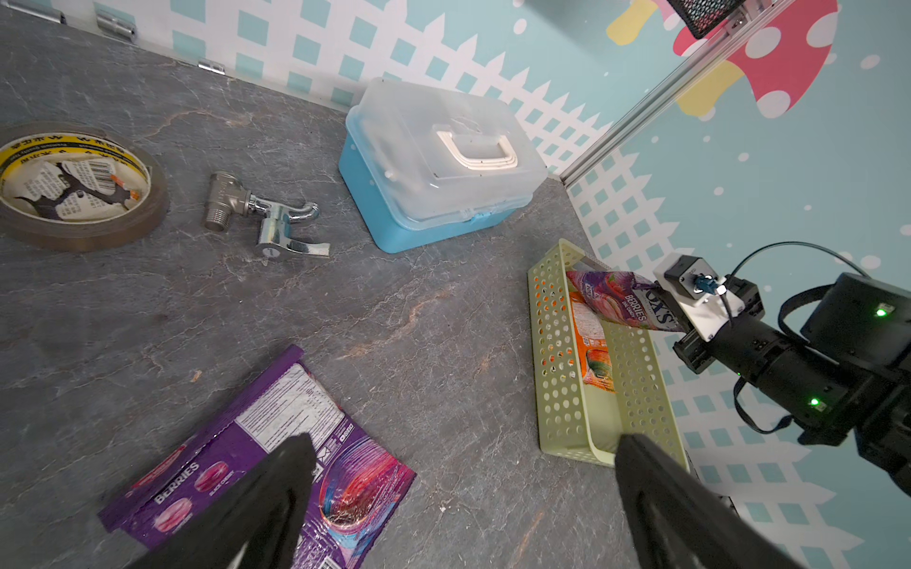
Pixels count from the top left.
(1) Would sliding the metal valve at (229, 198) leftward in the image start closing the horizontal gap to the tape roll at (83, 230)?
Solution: yes
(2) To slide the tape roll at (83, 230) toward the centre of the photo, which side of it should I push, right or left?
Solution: left
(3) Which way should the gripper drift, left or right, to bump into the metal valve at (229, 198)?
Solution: left
